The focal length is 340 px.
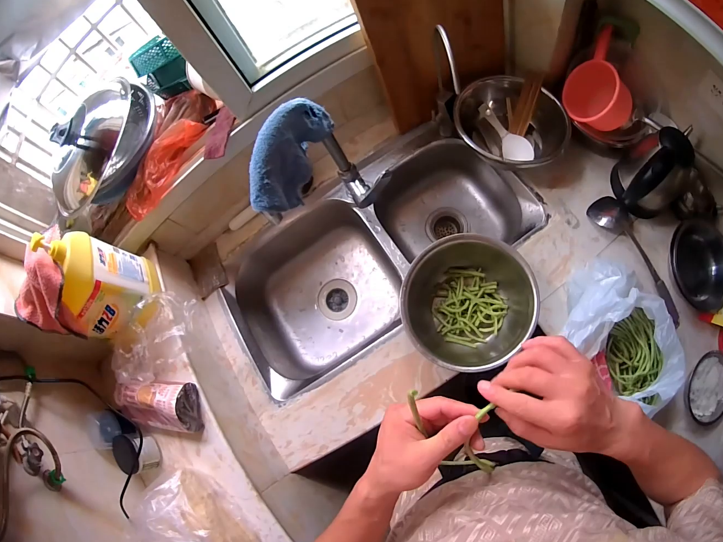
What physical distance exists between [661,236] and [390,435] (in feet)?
2.165

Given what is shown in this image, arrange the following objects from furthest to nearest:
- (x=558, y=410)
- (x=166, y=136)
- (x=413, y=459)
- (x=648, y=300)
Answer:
(x=166, y=136) → (x=648, y=300) → (x=413, y=459) → (x=558, y=410)

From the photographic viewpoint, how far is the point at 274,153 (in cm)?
40.1

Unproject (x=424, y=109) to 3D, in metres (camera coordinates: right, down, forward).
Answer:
(0.126, -0.345, 0.653)

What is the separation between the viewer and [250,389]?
68.3cm

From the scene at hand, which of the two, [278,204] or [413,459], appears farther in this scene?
[278,204]

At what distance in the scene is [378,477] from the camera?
0.260 metres

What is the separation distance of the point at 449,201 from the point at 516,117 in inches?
11.05

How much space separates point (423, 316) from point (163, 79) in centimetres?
75.6

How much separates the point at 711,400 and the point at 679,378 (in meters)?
0.181

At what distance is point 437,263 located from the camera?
0.635m

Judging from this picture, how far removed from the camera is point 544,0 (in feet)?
1.369

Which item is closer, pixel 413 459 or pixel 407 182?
pixel 413 459

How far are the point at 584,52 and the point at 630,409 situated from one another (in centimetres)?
72.3

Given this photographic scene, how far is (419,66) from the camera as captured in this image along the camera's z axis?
1.847 feet

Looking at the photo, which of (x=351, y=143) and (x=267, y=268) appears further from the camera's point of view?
(x=267, y=268)

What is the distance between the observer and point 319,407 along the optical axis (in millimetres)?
633

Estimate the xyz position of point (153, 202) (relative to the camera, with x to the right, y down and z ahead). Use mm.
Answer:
(-431, -138, 587)

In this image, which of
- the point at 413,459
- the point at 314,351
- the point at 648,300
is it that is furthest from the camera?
the point at 314,351

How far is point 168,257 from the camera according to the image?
754mm

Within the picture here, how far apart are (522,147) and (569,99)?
16.9 centimetres

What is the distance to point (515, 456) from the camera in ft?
1.136

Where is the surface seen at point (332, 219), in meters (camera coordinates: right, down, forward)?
(-0.072, -0.127, 0.834)
